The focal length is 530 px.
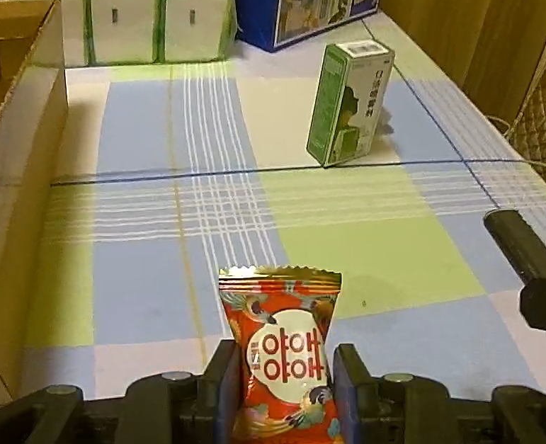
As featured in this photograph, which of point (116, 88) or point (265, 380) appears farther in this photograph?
point (116, 88)

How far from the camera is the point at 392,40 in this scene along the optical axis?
0.754 meters

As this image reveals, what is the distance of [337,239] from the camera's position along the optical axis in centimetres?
42.8

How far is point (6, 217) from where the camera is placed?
0.958 ft

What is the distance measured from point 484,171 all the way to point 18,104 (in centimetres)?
44.9

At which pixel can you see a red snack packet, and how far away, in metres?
(283, 370), 0.150 metres

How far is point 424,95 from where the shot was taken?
638 millimetres

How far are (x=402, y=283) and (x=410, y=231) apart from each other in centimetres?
6.5

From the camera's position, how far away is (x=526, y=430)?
76mm

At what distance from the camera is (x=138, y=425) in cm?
8.5

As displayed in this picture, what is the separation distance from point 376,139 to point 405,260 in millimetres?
173

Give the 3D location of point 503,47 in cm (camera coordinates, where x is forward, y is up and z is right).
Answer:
(102.2, 37.9, 49.3)

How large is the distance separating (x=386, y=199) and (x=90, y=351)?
0.288m

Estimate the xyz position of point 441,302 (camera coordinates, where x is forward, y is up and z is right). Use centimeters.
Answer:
(38.7, -6.1, 12.8)

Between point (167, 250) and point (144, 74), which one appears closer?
point (167, 250)

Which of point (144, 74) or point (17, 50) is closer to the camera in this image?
point (17, 50)

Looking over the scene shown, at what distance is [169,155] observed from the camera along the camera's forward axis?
486 mm

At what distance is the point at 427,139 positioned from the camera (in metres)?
0.561
